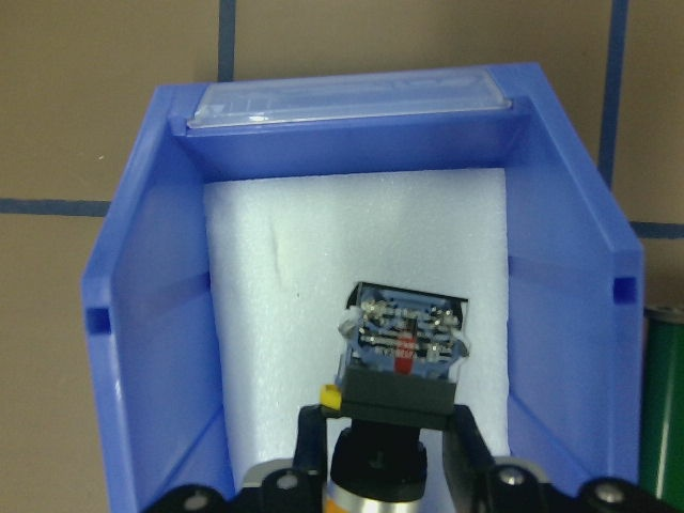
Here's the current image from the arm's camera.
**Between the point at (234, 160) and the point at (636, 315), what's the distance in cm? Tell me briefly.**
They're about 20.3 cm apart.

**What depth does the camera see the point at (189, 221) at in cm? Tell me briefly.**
It's 26.7 cm away.

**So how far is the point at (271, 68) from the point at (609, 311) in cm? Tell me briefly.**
Close to 23.8 cm.

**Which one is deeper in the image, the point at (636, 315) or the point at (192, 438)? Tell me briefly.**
My answer is the point at (192, 438).

